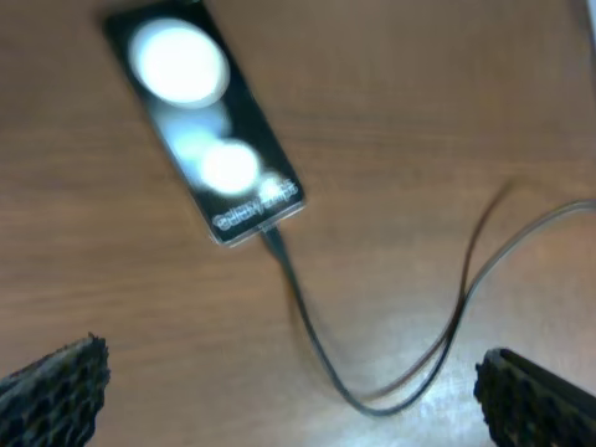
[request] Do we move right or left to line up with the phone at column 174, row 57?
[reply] left
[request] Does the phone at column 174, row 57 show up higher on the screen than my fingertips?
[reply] yes
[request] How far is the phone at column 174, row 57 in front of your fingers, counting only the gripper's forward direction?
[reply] roughly 21.0 cm
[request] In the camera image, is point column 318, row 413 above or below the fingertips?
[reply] below
